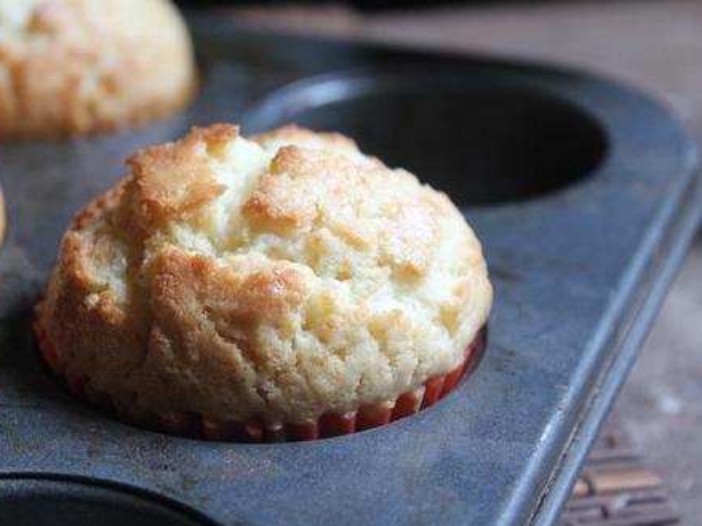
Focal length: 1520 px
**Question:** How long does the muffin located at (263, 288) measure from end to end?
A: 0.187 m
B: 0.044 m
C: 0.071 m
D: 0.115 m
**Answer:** C

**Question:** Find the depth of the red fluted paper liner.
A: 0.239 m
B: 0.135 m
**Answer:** A

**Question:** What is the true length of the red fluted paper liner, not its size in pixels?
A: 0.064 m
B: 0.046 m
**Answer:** A

